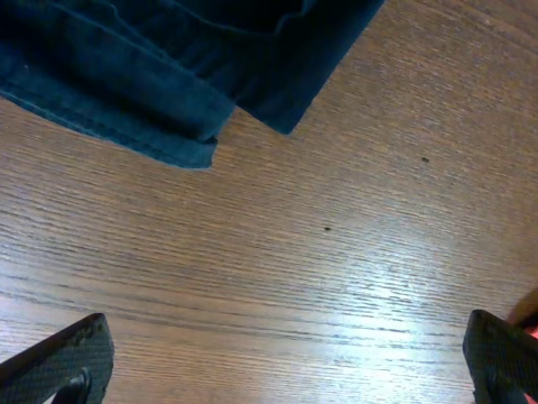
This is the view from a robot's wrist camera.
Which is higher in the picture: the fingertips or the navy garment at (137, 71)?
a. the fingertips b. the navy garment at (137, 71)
b.
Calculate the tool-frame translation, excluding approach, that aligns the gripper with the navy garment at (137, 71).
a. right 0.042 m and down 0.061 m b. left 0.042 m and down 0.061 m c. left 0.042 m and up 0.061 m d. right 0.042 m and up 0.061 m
c.
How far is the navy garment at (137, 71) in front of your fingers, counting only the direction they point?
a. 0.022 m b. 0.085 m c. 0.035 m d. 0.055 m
c.
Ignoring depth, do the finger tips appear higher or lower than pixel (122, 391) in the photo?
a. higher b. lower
a.
